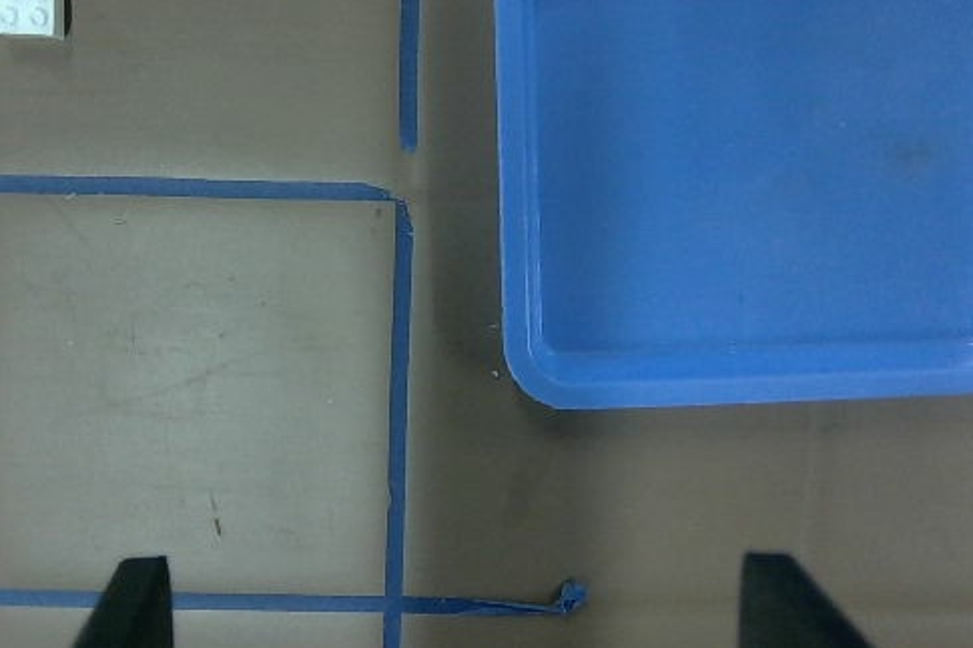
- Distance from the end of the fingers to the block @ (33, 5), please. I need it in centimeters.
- roughly 43.0 cm
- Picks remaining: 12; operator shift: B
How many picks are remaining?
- There are 12 picks remaining.
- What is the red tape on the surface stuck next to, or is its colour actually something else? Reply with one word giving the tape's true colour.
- Blue
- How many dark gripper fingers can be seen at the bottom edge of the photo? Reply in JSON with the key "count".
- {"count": 2}
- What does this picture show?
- A close view from above of a brownish-grey surface marked with strips of blue tape, with a blue tray at the upper right, part of a pale studded block in the top left corner, and two dark gripper fingers at the bottom edge.
